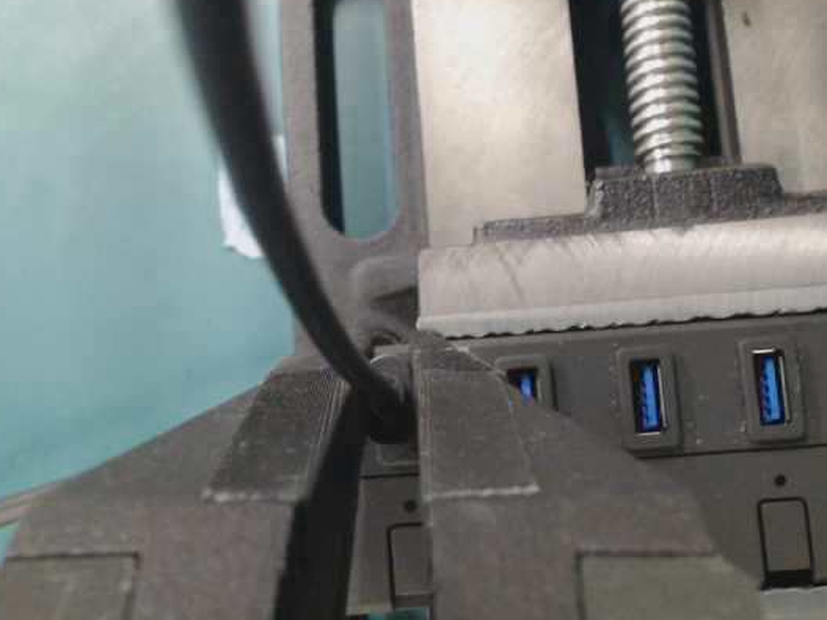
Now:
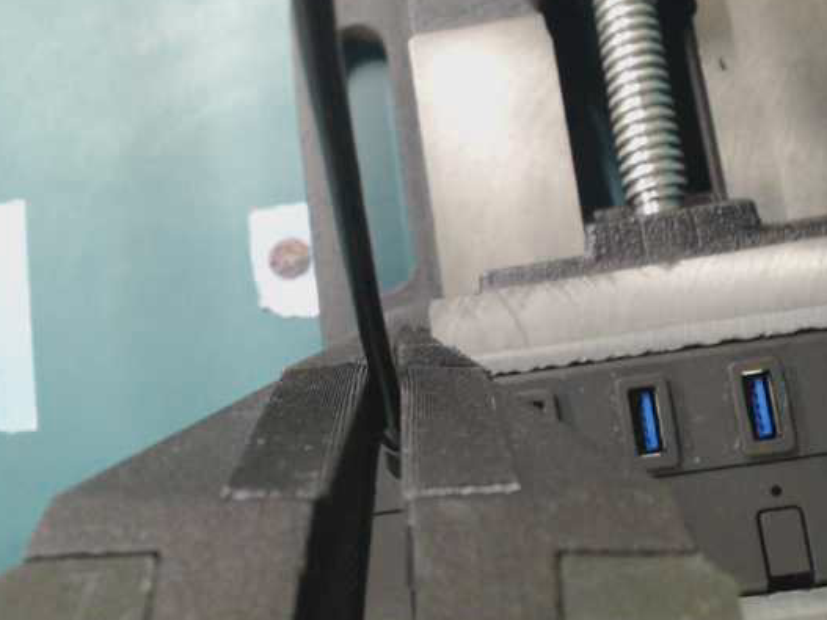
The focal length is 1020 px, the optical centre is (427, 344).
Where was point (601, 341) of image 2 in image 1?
[604, 307]
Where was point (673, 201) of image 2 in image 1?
[688, 161]
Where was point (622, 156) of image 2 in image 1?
[635, 108]
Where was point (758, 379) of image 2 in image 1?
[770, 358]
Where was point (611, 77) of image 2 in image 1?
[629, 21]
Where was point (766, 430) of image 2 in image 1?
[774, 415]
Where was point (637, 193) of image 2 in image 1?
[650, 150]
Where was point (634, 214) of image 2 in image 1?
[644, 172]
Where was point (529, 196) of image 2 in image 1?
[529, 146]
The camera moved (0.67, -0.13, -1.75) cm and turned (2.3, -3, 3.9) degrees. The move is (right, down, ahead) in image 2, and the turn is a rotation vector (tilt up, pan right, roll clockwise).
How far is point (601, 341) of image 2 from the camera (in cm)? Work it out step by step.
Same point in image 1: (604, 307)
Lens distortion: small
Corrected for the turn = (604, 307) rotated by (-2.3, 3, -3.9) degrees = (658, 334)
Parallax in x = 658 - 601 = 57 px
Pixels from centre = 658 - 427 = 231 px
Depth = (focal length * move right - pixels from centre * move ahead) / parallax = (1020 * 0.67 - 231 * (-1.75)) / 57 = (683.4 - (-404.25)) / 57 = 1087.65 / 57 = 19.1 cm
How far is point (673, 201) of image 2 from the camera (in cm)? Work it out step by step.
Same point in image 1: (688, 161)
Lens distortion: small
Corrected for the turn = (688, 161) rotated by (-2.3, 3, -3.9) degrees = (732, 181)
Parallax in x = 732 - 673 = 59 px
Pixels from centre = 732 - 427 = 305 px
Depth = (focal length * move right - pixels from centre * move ahead) / parallax = (1020 * 0.67 - 305 * (-1.75)) / 59 = (683.4 - (-533.75)) / 59 = 1217.15 / 59 = 20.6 cm
